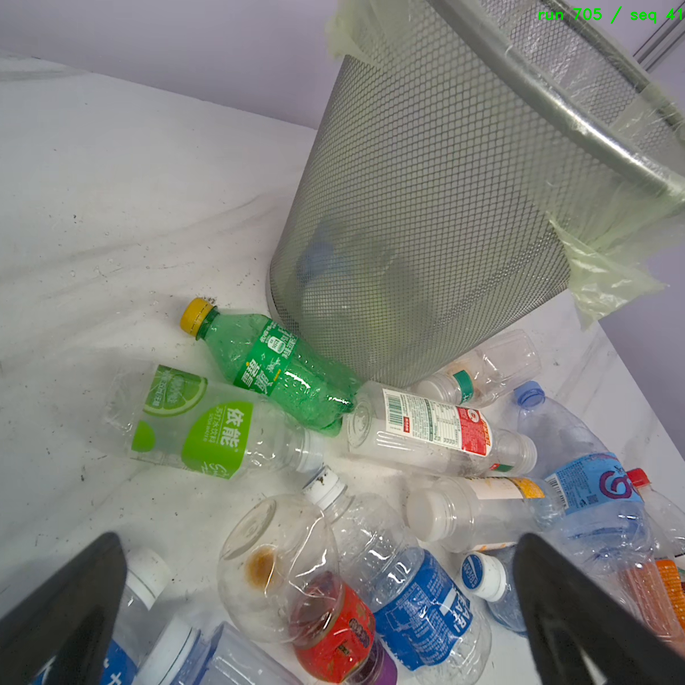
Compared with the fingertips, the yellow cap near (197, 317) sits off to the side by 4 inches left.
